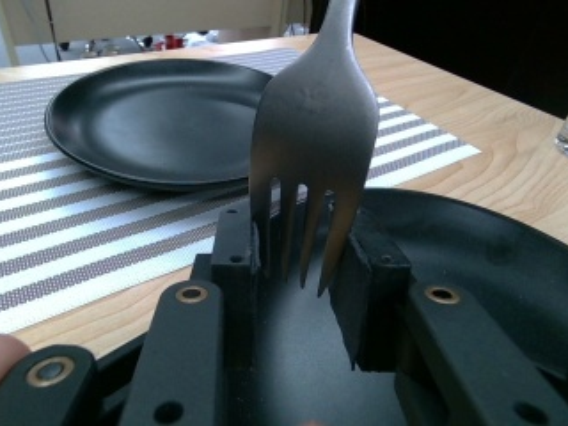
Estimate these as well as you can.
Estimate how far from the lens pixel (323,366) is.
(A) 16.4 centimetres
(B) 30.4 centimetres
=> (A) 16.4 centimetres
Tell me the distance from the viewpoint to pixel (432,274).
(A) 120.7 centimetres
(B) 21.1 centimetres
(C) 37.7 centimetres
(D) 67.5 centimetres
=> (B) 21.1 centimetres
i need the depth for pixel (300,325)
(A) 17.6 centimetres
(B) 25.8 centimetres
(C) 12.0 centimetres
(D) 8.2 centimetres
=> (A) 17.6 centimetres
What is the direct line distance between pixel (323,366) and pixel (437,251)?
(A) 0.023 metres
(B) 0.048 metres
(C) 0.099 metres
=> (C) 0.099 metres
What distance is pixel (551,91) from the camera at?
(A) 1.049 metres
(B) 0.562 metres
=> (A) 1.049 metres
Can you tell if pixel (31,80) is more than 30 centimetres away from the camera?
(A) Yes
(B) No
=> (A) Yes
